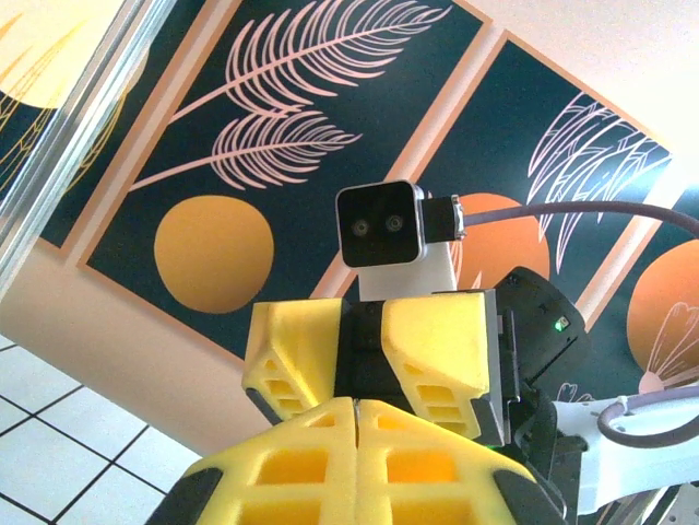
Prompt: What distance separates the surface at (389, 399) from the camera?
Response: The surface at (389, 399) lies at roughly 0.193 metres from the camera.

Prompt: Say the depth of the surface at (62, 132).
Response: From the viewpoint of this photo, the surface at (62, 132) is 0.592 metres away.

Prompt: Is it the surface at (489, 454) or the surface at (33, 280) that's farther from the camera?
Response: Of the two, the surface at (489, 454) and the surface at (33, 280), the farther is the surface at (33, 280).

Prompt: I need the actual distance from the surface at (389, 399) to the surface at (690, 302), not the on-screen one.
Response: In the real scene, the surface at (389, 399) and the surface at (690, 302) are separated by 0.702 metres, point to point.

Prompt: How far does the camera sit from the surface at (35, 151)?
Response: The camera is separated from the surface at (35, 151) by 0.586 metres.

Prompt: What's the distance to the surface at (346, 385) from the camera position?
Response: Relative to the camera, the surface at (346, 385) sits at a depth of 0.192 metres.

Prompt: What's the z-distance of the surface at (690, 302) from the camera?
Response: From the lens, the surface at (690, 302) is about 0.668 metres away.

